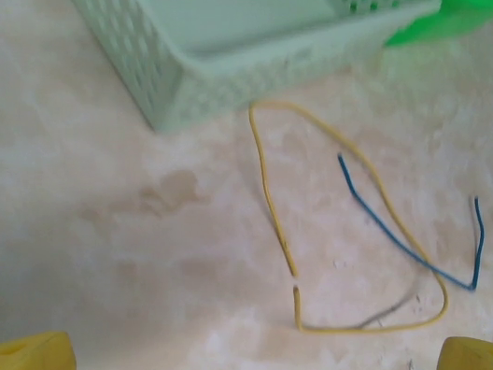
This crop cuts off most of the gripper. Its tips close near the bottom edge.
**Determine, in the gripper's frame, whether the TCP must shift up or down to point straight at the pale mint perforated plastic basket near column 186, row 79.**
Up.

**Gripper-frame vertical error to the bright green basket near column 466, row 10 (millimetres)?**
Up by 96 mm.

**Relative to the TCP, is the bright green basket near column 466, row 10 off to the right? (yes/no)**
Yes.

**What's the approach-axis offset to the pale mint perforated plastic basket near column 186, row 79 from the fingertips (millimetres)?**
120 mm.

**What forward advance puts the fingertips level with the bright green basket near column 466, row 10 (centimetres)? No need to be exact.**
29 cm.

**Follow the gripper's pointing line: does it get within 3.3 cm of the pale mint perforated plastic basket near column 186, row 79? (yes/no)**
No.

